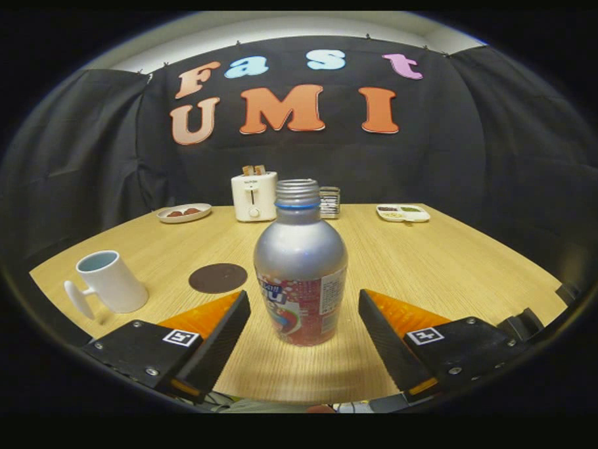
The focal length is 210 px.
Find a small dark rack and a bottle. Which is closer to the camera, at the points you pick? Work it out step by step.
Small dark rack: at (330, 202), depth ≈ 65.9 cm
Bottle: at (301, 265), depth ≈ 13.9 cm
Comparison: 13.9 < 65.9
Answer: bottle
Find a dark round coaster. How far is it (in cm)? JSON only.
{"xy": [218, 277], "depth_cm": 34.2}
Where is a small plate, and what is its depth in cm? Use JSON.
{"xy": [184, 213], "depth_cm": 75.0}
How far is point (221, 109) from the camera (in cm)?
82.6
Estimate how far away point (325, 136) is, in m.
0.82
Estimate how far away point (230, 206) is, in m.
0.92
